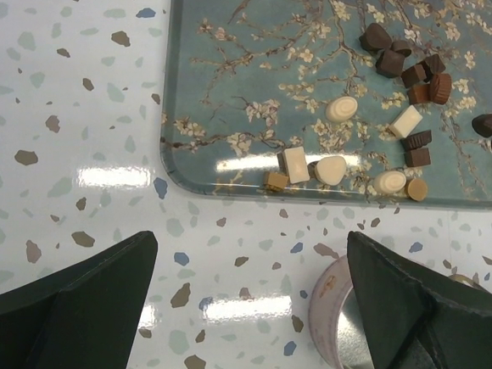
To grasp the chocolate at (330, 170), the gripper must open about 3.4 cm.
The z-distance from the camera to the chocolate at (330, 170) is 34.9 cm.
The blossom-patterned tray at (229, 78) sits 35.2 cm from the camera.
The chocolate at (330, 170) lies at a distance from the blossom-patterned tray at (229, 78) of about 14.5 cm.
